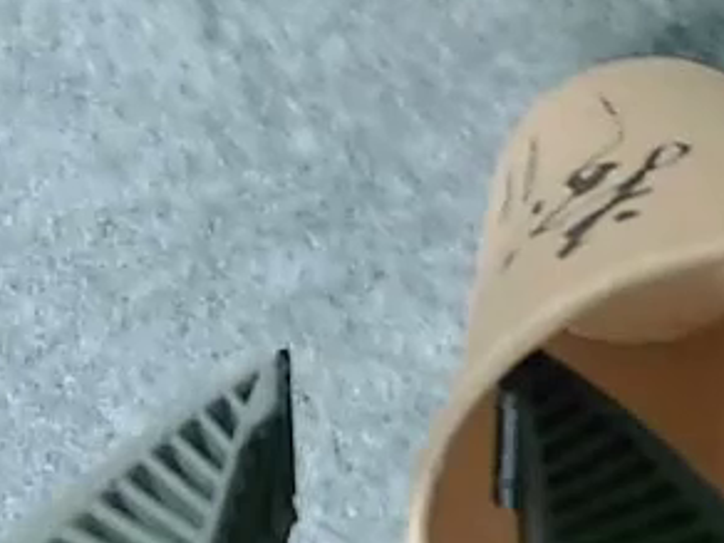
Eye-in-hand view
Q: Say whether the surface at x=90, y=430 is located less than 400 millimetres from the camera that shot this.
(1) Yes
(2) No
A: 1
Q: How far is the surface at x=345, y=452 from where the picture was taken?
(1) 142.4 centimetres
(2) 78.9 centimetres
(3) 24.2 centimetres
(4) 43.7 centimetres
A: 3
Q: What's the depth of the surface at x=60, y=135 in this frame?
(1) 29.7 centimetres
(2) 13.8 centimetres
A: 1
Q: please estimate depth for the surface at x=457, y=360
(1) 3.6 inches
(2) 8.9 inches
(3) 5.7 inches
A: 2
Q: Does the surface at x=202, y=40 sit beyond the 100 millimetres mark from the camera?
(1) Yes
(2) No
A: 1
